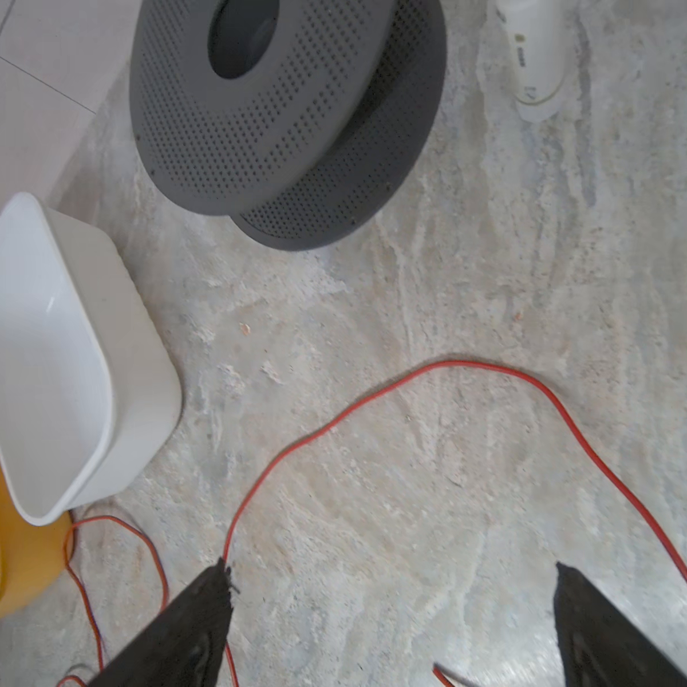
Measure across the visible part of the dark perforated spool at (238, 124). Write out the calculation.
Physical size ≈ 19.3 cm
Edges: (133, 124), (430, 124)
Size in the image = 430 - 133 = 297 px
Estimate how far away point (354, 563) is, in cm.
24.9
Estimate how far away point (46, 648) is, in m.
0.410
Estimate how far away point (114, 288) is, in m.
0.321
